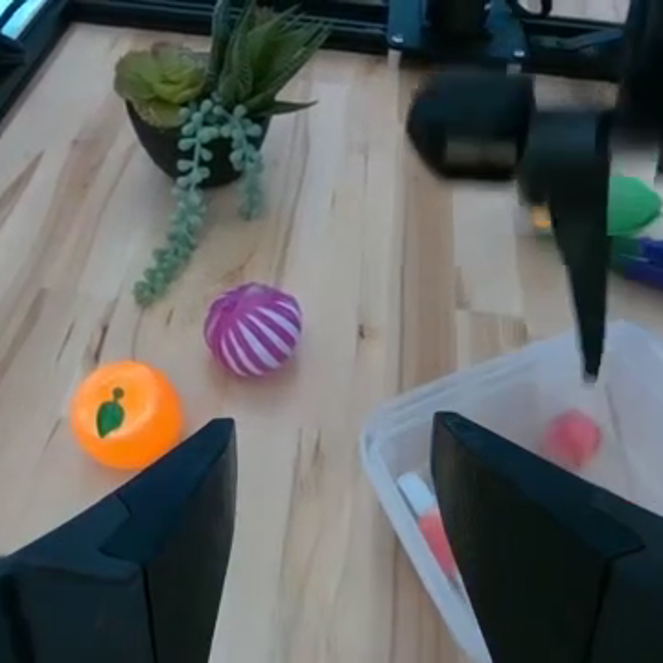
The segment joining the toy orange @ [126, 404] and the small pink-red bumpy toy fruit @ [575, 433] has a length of 9.1 inches.
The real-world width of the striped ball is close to 2.0 inches.
